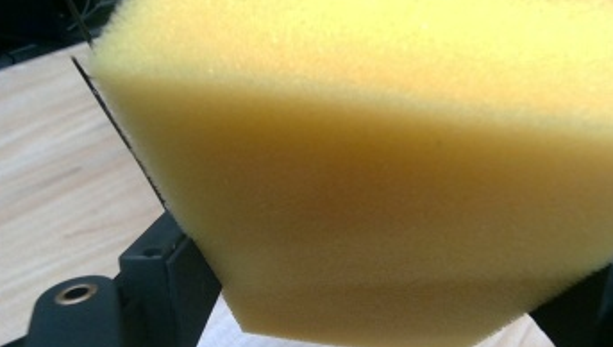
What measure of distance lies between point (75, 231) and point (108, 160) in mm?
64

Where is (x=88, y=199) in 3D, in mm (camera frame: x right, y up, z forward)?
(-153, -18, 279)

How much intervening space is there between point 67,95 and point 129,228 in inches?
6.80

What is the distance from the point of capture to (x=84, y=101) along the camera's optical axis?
35.2 cm

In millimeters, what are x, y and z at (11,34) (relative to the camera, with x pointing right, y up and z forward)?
(-1132, 532, 1558)

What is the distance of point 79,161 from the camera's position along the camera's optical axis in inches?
11.95

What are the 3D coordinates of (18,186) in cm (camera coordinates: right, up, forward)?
(-20.8, -1.0, 28.9)

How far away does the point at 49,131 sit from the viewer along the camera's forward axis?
32.7 cm

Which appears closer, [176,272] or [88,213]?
[176,272]

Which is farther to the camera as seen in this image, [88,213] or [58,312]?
[88,213]

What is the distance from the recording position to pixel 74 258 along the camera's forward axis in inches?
9.77

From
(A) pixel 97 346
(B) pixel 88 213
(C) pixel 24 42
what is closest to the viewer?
(A) pixel 97 346

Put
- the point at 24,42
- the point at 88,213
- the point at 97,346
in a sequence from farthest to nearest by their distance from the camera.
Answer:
the point at 24,42, the point at 88,213, the point at 97,346

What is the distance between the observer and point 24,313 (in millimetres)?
226

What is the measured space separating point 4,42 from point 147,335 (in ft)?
6.82

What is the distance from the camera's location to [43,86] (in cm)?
36.8

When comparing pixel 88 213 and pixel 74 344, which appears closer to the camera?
pixel 74 344

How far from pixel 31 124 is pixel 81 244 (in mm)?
145

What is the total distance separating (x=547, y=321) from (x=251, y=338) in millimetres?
164

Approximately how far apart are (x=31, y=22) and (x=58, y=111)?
4.859 feet

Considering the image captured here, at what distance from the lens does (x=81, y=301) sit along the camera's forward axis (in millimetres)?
63

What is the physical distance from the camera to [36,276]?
24.2 cm

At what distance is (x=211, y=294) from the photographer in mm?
86
